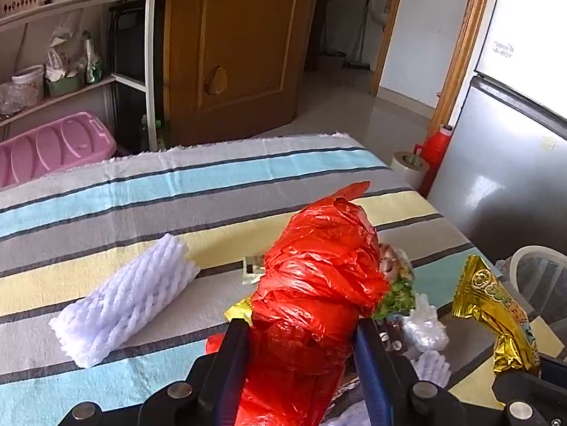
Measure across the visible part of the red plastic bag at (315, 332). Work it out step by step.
Actual size ~ 3.9 cm
Edges: (252, 303), (351, 349)
Size in the image = sqrt((351 - 252)**2 + (349 - 303)**2) = 109 px
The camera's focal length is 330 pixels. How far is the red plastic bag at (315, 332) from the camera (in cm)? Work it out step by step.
Distance from the camera = focal length * actual size / size in the image = 330 * 3.9 / 109 = 11.8 cm
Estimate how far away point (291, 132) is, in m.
1.633
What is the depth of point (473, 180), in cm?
75.8
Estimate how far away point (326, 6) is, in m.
2.480
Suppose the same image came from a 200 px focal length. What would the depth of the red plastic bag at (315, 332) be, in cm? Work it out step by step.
Distance from the camera = focal length * actual size / size in the image = 200 * 3.9 / 109 = 7.2 cm
